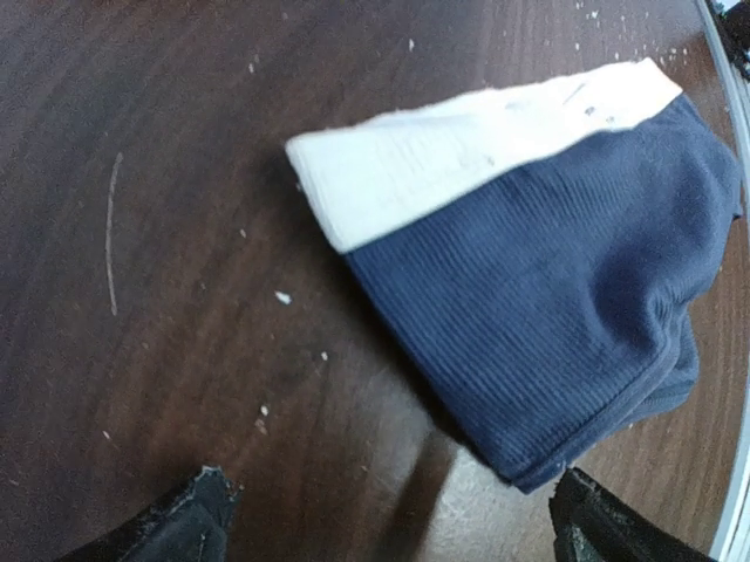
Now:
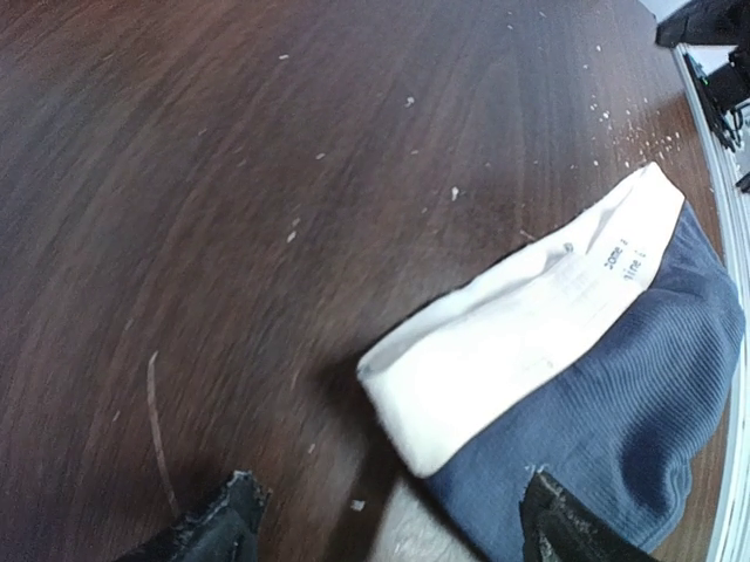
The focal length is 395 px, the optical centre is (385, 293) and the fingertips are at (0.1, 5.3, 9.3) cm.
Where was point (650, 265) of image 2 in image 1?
[630, 121]
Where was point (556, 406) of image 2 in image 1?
[504, 212]
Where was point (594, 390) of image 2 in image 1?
[550, 201]
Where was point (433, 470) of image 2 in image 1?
[352, 241]
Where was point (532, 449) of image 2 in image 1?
[477, 252]
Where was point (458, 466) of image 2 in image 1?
[386, 254]
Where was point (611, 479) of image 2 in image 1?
[578, 305]
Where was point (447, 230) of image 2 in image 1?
[399, 70]
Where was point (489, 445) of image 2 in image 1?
[423, 239]
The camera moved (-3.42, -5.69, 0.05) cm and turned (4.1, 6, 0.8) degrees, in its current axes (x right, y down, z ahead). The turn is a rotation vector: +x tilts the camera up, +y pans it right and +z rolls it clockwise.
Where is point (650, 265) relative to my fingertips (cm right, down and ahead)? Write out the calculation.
Same point in image 1: (630, 121)
Lens distortion: too large to triangulate
Depth: about 16.7 cm
Right of the camera: about 13.3 cm
Down from the camera: about -1.4 cm
From the fingertips = (right, down, depth) - fingertips = (13.3, -1.4, 16.7) - (0.1, 5.3, 9.3) = (13.2, -6.7, 7.4) cm
Between the fingers? no
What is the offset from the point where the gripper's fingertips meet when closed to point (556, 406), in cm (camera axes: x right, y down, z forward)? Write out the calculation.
Same point in image 1: (504, 212)
Lens distortion: too large to triangulate
Depth: about 12.3 cm
Right of the camera: about 5.9 cm
Down from the camera: about 3.9 cm
From the fingertips = (right, down, depth) - fingertips = (5.9, 3.9, 12.3) - (0.1, 5.3, 9.3) = (5.8, -1.4, 3.0) cm
Between the fingers? no
